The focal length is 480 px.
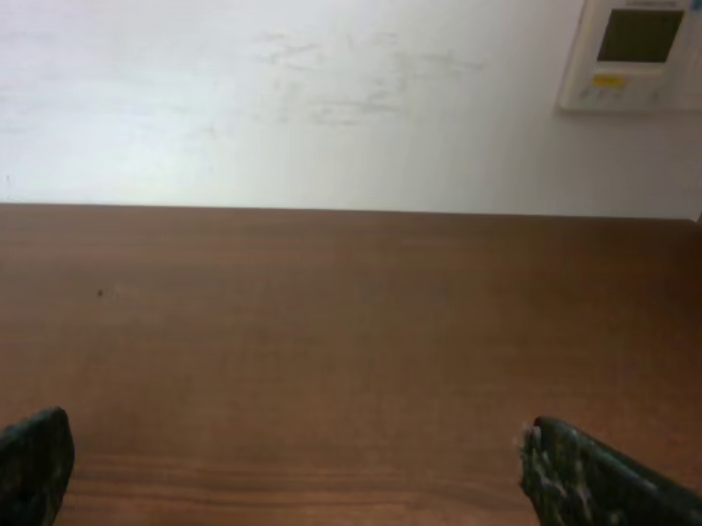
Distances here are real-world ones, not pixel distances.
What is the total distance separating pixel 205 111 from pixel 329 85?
15.1 centimetres

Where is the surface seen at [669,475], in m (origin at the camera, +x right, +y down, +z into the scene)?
(0.193, 0.130, 0.310)

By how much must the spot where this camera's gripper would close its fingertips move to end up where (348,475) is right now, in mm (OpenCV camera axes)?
(8, 92, 189)

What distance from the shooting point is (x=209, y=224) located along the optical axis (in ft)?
1.856

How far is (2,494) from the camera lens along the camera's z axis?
0.224 feet

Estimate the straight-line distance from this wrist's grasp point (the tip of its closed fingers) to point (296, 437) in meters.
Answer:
0.225

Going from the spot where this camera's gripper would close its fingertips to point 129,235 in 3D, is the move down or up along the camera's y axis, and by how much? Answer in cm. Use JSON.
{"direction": "up", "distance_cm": 6.6}

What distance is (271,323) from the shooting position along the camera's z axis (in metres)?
0.404

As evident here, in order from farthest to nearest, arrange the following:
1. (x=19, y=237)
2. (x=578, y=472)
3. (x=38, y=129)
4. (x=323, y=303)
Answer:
(x=38, y=129), (x=19, y=237), (x=323, y=303), (x=578, y=472)

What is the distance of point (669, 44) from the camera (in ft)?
1.836

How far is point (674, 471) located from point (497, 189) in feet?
1.310

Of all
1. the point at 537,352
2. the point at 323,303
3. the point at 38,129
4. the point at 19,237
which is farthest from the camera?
the point at 38,129

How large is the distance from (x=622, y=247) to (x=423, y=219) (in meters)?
0.233

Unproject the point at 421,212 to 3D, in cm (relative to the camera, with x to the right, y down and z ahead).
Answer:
(9.3, -6.7, 64.5)

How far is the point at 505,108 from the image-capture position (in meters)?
0.590

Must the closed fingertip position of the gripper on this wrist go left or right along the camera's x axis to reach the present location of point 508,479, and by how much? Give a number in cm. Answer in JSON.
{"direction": "right", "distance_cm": 10.3}

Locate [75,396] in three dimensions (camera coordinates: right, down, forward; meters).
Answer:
(-0.192, 0.093, 0.312)

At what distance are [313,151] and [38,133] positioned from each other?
33.6 cm

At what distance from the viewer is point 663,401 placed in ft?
1.208

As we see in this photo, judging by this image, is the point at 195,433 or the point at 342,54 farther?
the point at 342,54

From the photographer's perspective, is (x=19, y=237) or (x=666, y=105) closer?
(x=19, y=237)

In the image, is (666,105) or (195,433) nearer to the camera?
(195,433)

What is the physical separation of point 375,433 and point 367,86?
40.2 centimetres

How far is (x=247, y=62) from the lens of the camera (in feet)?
1.736

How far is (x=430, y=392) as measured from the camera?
0.352 m

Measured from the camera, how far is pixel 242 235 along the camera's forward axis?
545 millimetres

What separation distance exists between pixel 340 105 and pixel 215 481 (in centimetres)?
43.7
